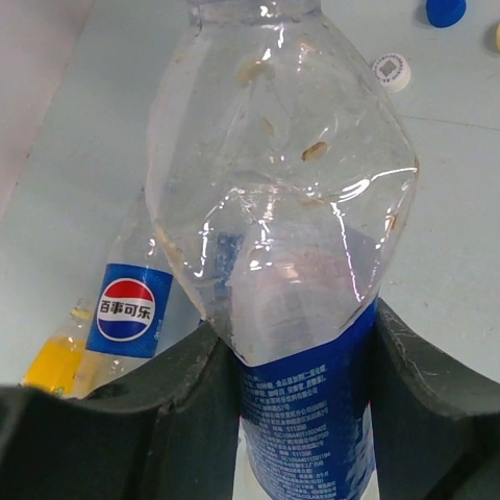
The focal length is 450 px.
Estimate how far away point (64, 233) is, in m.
0.51
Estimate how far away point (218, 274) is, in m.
0.10
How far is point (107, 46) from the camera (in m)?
0.55
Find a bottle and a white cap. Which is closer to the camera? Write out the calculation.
Bottle: at (284, 161), depth ≈ 9.6 cm
White cap: at (392, 68), depth ≈ 35.3 cm
Compare the depths: 9.6 < 35.3
Closer to the camera: bottle
